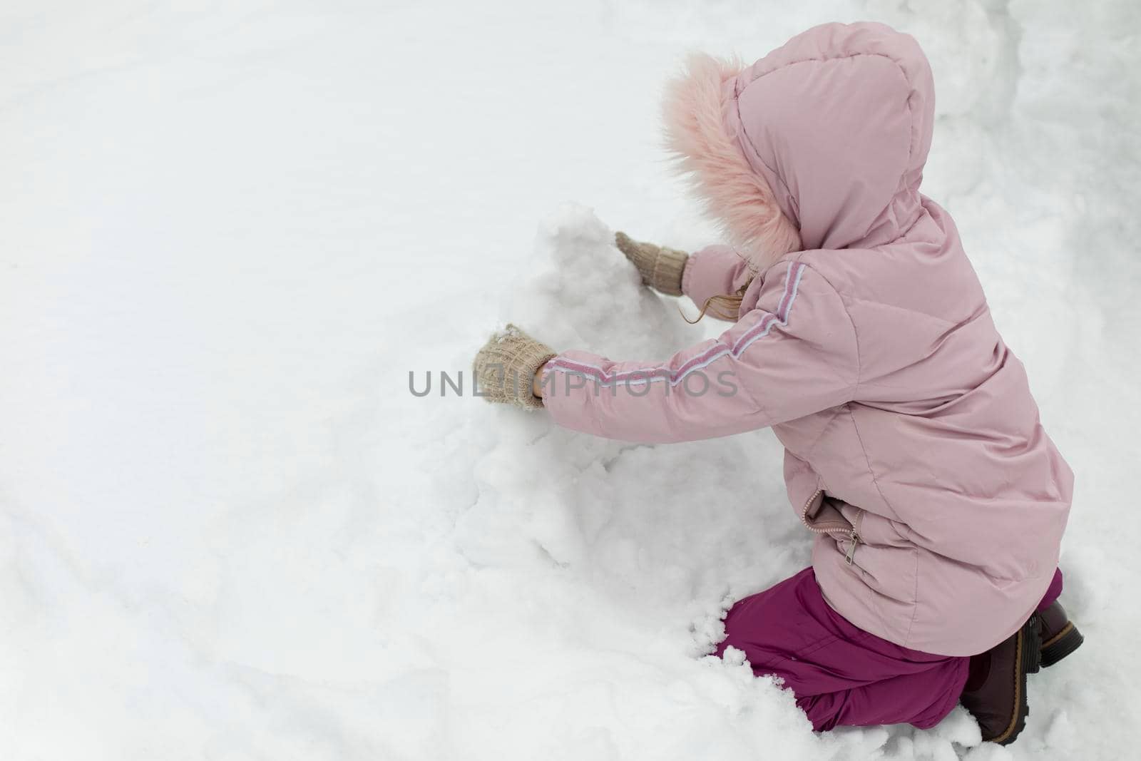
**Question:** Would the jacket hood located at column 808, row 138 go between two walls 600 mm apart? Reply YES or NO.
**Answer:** YES

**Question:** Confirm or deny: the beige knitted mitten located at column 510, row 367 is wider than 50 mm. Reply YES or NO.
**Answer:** YES

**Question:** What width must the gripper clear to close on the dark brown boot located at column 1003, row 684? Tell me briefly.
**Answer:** Around 69 mm across.

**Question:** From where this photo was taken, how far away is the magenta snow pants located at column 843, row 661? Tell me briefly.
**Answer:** 1252 mm.

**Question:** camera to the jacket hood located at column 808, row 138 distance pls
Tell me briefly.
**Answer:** The depth is 1034 mm.

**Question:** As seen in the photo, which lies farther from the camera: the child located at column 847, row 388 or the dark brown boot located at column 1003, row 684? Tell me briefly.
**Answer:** The dark brown boot is deeper.

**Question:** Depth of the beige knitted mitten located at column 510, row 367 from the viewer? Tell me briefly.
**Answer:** Roughly 1222 mm from the viewpoint.

